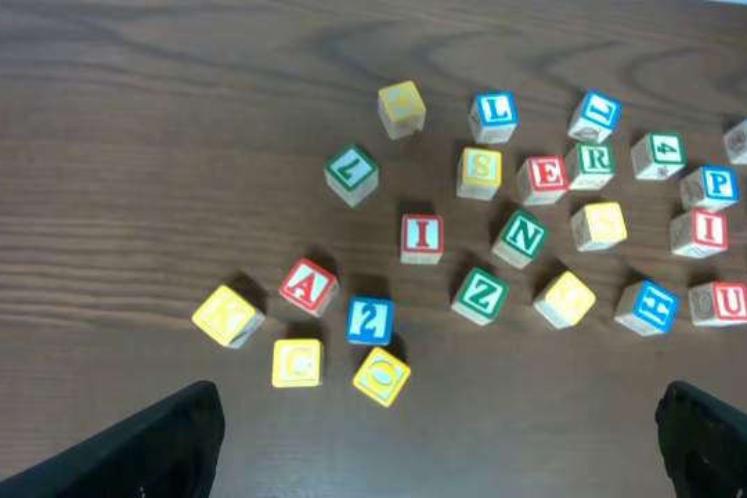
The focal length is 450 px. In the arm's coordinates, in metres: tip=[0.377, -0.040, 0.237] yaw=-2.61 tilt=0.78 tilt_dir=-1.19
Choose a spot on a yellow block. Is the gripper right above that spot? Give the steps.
Yellow block: at (382, 375)
Going straight down, the gripper lands at: (386, 397)
Error right in the picture ≈ -0.004 m
Error up in the picture ≈ 0.014 m
Picture right, in the arm's axes = (cos(yaw), sin(yaw)) = (cos(-2.61), sin(-2.61)) = (-0.862, -0.507)
Picture up, in the arm's axes = (-sin(yaw), cos(yaw)) = (0.507, -0.862)
Move = error right · picture right + error up · picture up = -0.004 · (-0.862, -0.507) + 0.014 · (0.507, -0.862) = (0.011, -0.010) m
Goal = tip + move = (0.377, -0.040) + (0.011, -0.010) = (0.388, -0.050) m
Distance to move = √(0.011² + (-0.010)²) = 0.015 m
Lined up (within 0.02 m)? 0.015 < 0.02, so yes
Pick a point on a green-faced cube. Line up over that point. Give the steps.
Green-faced cube: at (477, 303)
Going straight down, the gripper lands at: (386, 397)
Error right in the picture ≈ 0.061 m
Error up in the picture ≈ 0.065 m
Picture right, in the arm's axes = (cos(yaw), sin(yaw)) = (cos(-2.61), sin(-2.61)) = (-0.862, -0.507)
Picture up, in the arm's axes = (-sin(yaw), cos(yaw)) = (0.507, -0.862)
Move = error right · picture right + error up · picture up = 0.061 · (-0.862, -0.507) + 0.065 · (0.507, -0.862) = (-0.020, -0.087) m
Goal = tip + move = (0.377, -0.040) + (-0.020, -0.087) = (0.357, -0.127) m
Distance to move = √((-0.020)² + (-0.087)²) = 0.089 m
Lined up to begin with (within 0.02 m)? 0.089 ≥ 0.02, so no
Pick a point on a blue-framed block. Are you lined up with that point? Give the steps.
Blue-framed block: at (370, 316)
Going straight down, the gripper lands at: (386, 397)
Error right in the picture ≈ -0.014 m
Error up in the picture ≈ 0.053 m
Picture right, in the arm's axes = (cos(yaw), sin(yaw)) = (cos(-2.61), sin(-2.61)) = (-0.862, -0.507)
Picture up, in the arm's axes = (-sin(yaw), cos(yaw)) = (0.507, -0.862)
Move = error right · picture right + error up · picture up = -0.014 · (-0.862, -0.507) + 0.053 · (0.507, -0.862) = (0.039, -0.039) m
Goal = tip + move = (0.377, -0.040) + (0.039, -0.039) = (0.416, -0.079) m
Distance to move = √(0.039² + (-0.039)²) = 0.055 m
Lined up (within 0.02 m)? 0.055 ≥ 0.02, so no
